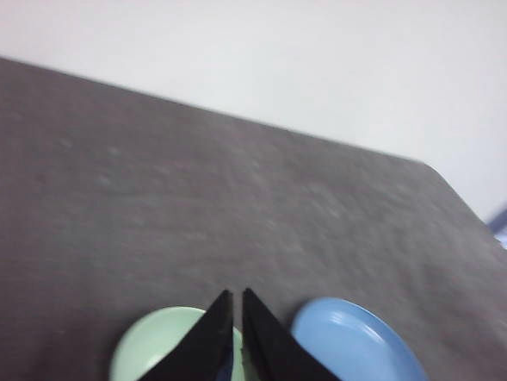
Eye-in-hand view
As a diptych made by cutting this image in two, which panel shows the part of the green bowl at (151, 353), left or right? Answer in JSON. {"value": "left"}
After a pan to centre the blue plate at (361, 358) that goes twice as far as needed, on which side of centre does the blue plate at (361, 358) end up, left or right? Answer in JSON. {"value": "left"}
